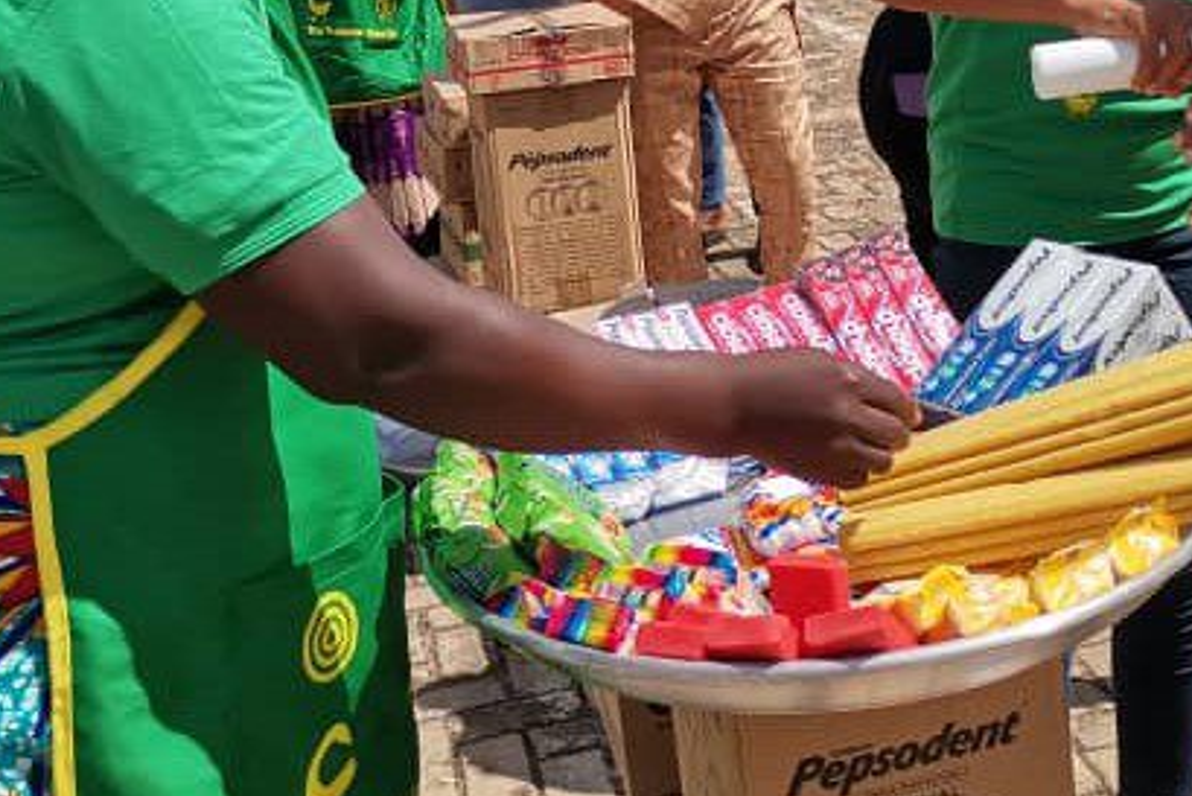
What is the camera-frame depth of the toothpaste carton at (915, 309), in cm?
248.8
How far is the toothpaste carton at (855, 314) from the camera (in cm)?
246.1
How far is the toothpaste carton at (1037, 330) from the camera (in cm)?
223.4
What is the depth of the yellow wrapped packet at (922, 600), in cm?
177.5
